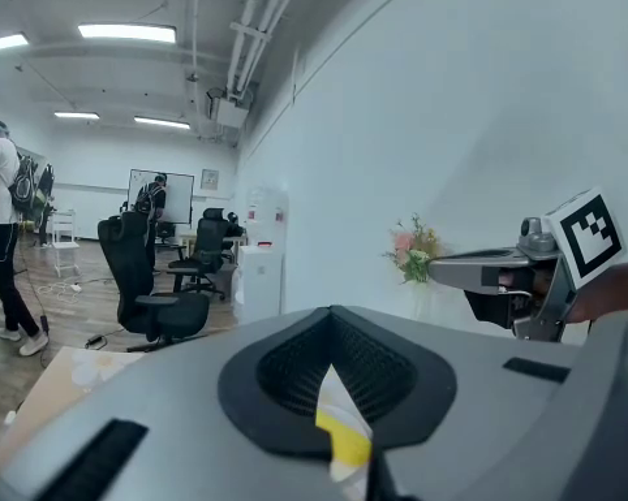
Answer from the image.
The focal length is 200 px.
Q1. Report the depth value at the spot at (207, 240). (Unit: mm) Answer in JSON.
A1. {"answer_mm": 2330}

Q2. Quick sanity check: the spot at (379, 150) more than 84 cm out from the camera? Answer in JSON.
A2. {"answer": false}

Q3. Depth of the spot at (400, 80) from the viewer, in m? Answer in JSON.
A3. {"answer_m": 0.475}

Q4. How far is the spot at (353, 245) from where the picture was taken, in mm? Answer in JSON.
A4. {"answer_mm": 790}

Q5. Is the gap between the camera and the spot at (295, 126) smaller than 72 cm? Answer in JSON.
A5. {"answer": false}

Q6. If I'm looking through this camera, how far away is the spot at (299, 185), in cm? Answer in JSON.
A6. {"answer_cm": 120.3}

